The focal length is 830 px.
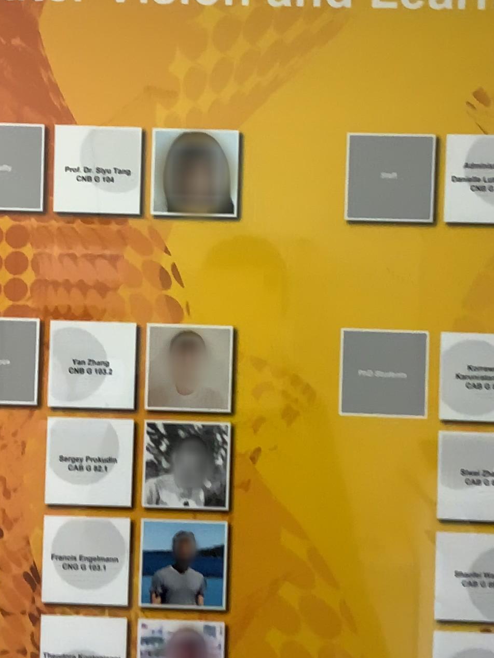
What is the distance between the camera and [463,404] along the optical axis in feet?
2.35

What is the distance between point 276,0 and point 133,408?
375mm

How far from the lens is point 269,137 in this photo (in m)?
0.71

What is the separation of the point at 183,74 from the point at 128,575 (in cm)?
44

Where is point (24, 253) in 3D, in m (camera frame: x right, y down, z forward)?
(-0.19, -0.07, 0.72)

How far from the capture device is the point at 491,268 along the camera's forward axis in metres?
0.71

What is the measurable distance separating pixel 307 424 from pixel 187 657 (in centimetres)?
23

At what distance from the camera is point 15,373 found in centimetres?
73

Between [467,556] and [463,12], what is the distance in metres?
0.47

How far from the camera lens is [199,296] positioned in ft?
2.36

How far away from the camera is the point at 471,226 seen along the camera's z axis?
2.32 ft

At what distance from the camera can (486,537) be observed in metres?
0.72

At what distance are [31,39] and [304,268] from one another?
310 millimetres

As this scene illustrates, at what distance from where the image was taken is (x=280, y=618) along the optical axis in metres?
0.73

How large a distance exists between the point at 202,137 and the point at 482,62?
0.25 meters

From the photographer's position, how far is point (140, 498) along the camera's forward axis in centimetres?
73

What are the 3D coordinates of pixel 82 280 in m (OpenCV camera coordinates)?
(-0.14, -0.04, 0.72)

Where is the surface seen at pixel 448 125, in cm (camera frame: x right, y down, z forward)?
(17, -18, 70)
